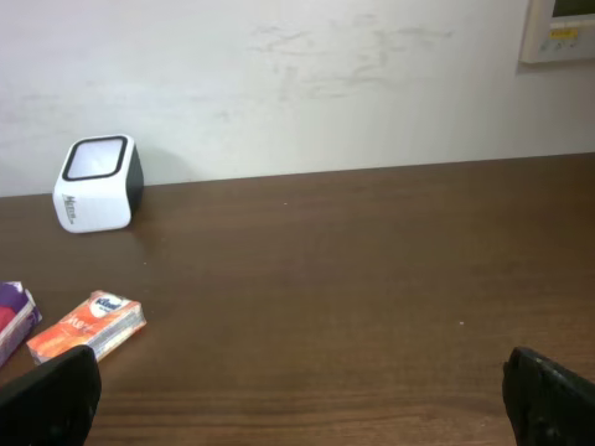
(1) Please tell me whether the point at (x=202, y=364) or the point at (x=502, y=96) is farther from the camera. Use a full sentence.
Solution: Between the point at (x=202, y=364) and the point at (x=502, y=96), the one lying at greater depth is the point at (x=502, y=96).
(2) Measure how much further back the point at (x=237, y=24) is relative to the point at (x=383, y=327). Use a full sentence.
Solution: The point at (x=237, y=24) is more remote from the camera than the point at (x=383, y=327) by 19.0 cm.
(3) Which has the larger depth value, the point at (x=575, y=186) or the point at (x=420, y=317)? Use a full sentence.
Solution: Of the point at (x=575, y=186) and the point at (x=420, y=317), the one with the larger depth is the point at (x=575, y=186).
